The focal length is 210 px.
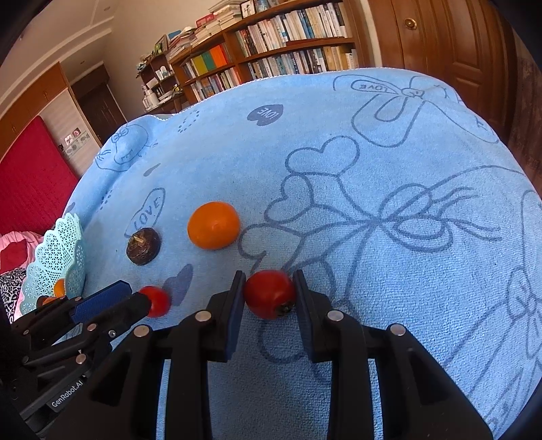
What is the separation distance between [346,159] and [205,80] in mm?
1819

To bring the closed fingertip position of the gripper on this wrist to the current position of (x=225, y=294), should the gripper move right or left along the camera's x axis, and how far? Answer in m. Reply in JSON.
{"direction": "left", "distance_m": 0.022}

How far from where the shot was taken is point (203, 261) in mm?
160

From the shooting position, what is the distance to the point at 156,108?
1666mm

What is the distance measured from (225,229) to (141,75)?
311.3cm

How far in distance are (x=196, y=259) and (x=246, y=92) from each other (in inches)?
14.49

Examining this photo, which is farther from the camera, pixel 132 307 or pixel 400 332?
pixel 132 307

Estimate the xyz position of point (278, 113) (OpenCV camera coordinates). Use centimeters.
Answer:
(1.5, -16.9, 29.2)

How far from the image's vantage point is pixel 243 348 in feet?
0.355

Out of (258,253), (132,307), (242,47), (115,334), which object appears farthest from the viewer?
(242,47)

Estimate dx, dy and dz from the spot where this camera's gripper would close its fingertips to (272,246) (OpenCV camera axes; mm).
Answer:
(2, -19, 20)

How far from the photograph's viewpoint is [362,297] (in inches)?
4.21

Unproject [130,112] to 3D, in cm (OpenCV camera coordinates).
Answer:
(-313.6, -251.1, 345.1)

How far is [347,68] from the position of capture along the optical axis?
78.2 cm

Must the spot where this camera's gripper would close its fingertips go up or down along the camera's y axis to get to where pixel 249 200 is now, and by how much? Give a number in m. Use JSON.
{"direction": "up", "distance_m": 0.057}

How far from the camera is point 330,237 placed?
0.451 feet

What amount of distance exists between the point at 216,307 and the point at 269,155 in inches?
6.86

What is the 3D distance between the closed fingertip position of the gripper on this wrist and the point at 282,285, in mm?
23

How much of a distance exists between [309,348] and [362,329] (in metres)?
0.023

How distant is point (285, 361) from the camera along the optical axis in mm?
97

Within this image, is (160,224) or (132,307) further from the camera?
(160,224)

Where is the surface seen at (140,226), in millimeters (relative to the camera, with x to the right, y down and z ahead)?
(-155, 5, 219)

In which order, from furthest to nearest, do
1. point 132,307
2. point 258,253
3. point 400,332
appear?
point 258,253
point 132,307
point 400,332

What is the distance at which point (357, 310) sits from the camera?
103 mm

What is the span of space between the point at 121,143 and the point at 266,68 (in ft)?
3.702

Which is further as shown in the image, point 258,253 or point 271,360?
point 258,253

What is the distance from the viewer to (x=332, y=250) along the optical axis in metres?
0.131
